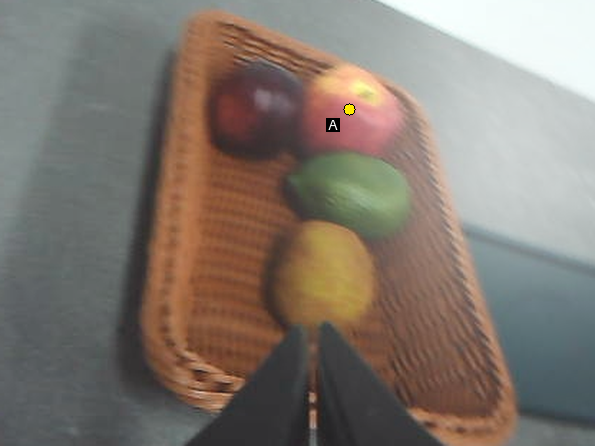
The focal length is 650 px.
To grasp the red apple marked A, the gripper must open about 2.8 inches.
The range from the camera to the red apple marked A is 16.8 inches.
